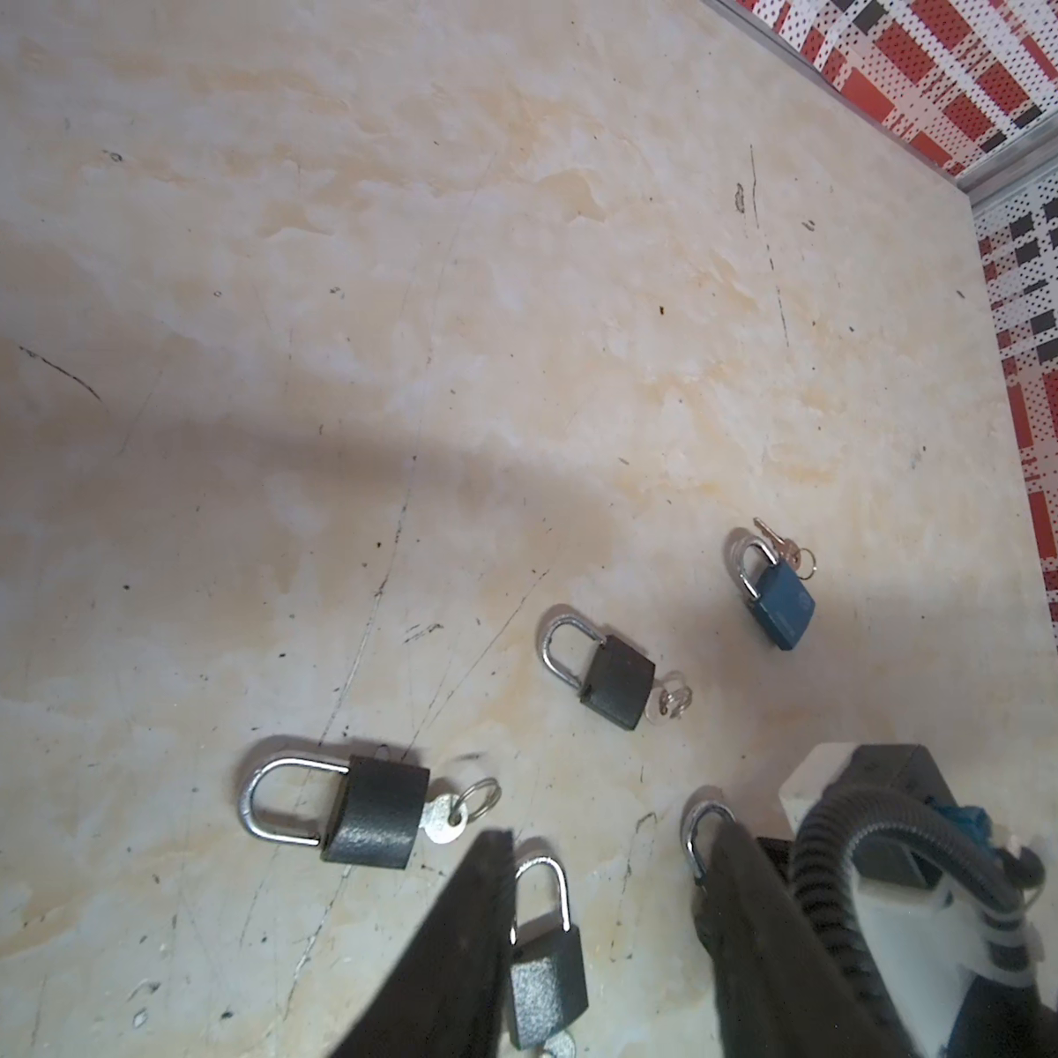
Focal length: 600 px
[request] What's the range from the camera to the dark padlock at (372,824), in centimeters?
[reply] 20.4
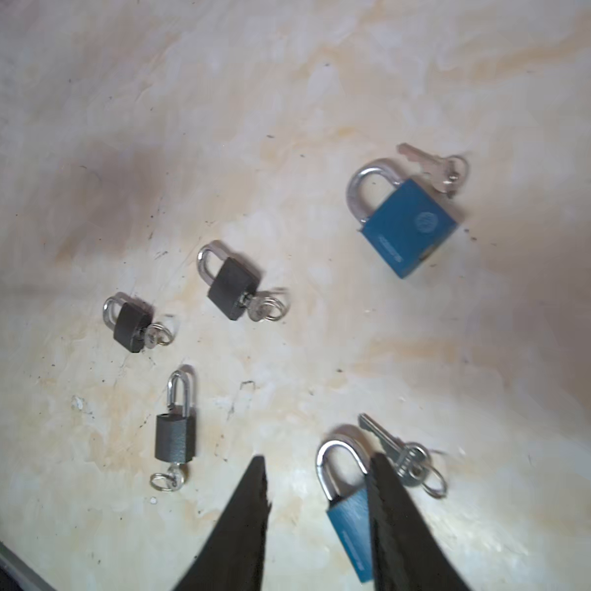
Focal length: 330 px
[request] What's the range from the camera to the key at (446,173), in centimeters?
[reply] 17.5
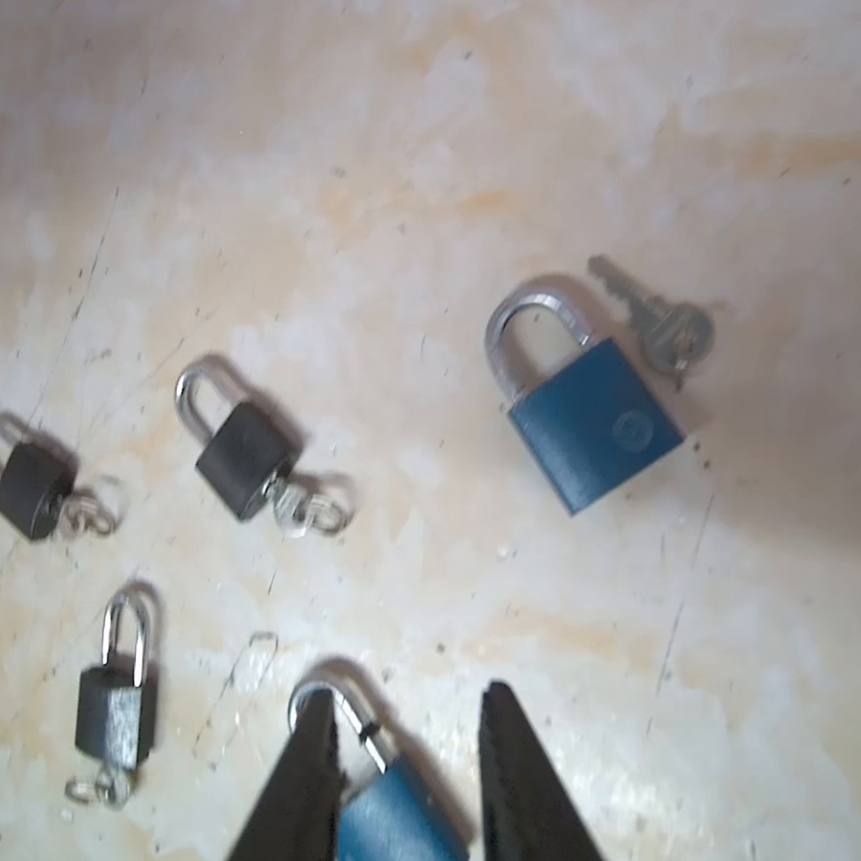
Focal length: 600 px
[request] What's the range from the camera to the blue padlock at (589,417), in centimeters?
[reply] 16.9
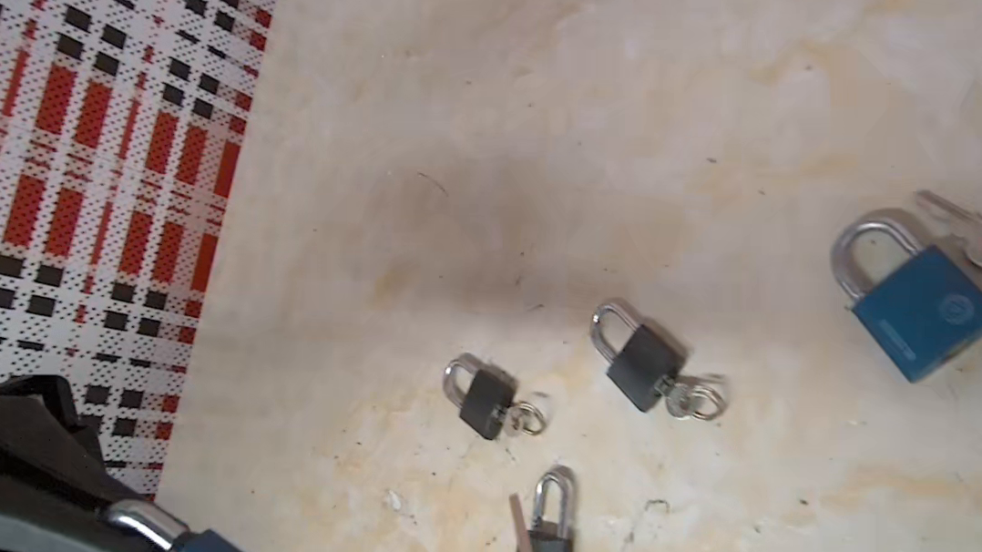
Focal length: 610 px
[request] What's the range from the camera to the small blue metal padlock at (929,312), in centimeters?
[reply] 22.6
